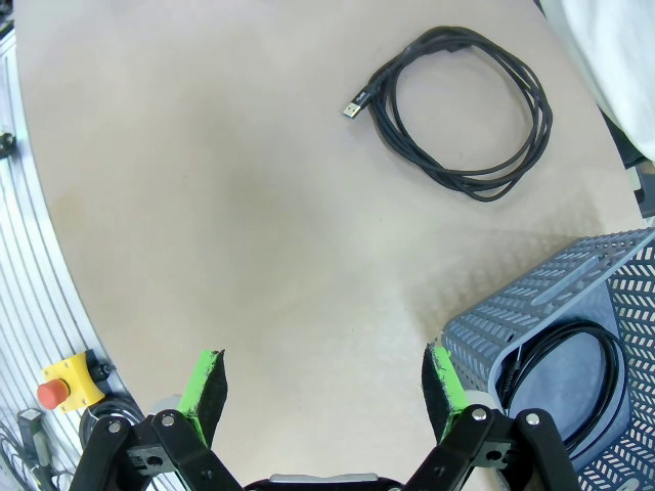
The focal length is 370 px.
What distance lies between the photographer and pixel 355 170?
31.7 cm

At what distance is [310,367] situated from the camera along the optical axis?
322mm

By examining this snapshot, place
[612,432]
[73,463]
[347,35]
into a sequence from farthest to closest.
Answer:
[73,463], [612,432], [347,35]

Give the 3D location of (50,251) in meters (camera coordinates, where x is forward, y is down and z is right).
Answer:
(0.456, -0.003, -0.425)

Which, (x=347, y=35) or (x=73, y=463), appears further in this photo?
(x=73, y=463)

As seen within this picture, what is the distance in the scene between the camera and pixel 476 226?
0.321 meters

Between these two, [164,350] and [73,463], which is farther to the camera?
[73,463]

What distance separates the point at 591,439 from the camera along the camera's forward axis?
13.01 inches

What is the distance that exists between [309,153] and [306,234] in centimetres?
7.1

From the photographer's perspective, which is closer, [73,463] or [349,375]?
[349,375]

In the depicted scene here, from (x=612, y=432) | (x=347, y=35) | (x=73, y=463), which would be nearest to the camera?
(x=347, y=35)

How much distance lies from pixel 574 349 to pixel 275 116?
0.382 metres

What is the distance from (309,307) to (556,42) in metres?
0.399

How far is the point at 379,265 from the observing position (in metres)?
0.320

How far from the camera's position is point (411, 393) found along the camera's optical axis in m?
0.325

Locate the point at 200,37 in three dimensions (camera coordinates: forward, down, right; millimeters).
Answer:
(310, -215, -127)

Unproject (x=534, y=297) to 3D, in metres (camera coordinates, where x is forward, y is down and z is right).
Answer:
(0.249, 0.033, 0.157)

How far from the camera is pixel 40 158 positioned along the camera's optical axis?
0.309m

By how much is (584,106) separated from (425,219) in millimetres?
240

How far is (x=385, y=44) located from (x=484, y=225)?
197 millimetres

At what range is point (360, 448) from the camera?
32.6 centimetres

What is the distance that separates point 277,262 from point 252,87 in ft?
0.534

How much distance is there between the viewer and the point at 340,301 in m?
0.320
